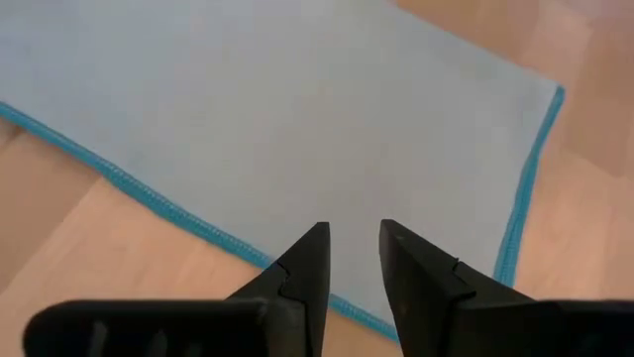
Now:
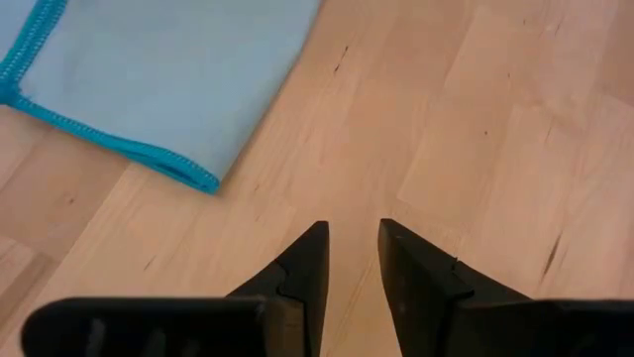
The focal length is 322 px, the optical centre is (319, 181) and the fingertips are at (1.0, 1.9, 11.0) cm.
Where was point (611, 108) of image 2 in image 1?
[578, 169]
